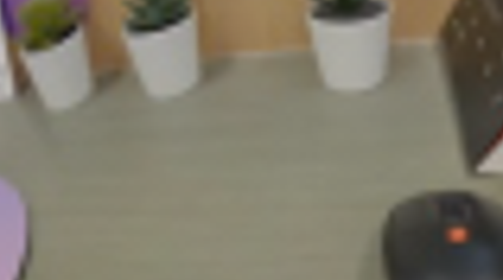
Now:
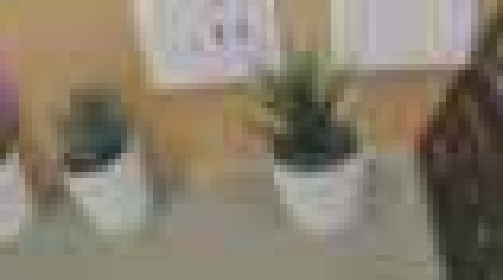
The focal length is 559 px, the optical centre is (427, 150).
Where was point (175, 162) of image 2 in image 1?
[225, 47]
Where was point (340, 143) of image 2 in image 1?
[370, 6]
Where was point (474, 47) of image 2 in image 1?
out of view
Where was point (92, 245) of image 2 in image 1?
[144, 107]
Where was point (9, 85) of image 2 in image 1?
out of view
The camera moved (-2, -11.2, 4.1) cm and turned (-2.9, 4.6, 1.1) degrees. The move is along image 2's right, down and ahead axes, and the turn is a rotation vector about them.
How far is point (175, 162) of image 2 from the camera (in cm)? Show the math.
Same point in image 1: (225, 47)
Lens distortion: too large to triangulate
Depth by eye ≈ 38.2 cm
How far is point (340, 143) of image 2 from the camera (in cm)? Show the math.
Same point in image 1: (370, 6)
Lens distortion: small
Corrected for the turn = (370, 6) rotated by (2.9, -4.6, -1.1) degrees = (320, -25)
Disparity in y = -25 − 143 = -168 px
Pixels from centre = -25 − 150 = -175 px
Depth = (focal length × move down − pixels from centre × move ahead) ÷ disparity = (559 × (-11.2) − (-175) × 4.1) ÷ (-168) = (-6260.8 − (-717.5)) ÷ (-168) = -5543.3 ÷ (-168) = 33.0 cm
